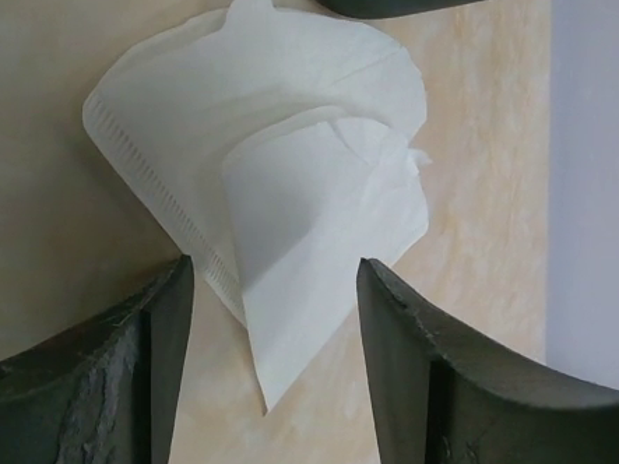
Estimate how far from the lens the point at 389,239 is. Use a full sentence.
Along the camera's viewing axis, the point at 389,239 is 24.2 cm out.
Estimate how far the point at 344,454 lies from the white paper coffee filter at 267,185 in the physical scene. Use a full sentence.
Taking depth into account, the white paper coffee filter at 267,185 and the point at 344,454 are 16.4 cm apart.
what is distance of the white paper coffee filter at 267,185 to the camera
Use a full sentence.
The camera depth at the white paper coffee filter at 267,185 is 16.4 cm.
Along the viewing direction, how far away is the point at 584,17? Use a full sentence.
Seen from the camera, the point at 584,17 lies at a depth of 34.9 cm.
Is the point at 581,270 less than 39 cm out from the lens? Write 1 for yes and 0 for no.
0
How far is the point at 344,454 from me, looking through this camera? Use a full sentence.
From the viewpoint of this photo, the point at 344,454 is 27.0 cm away.
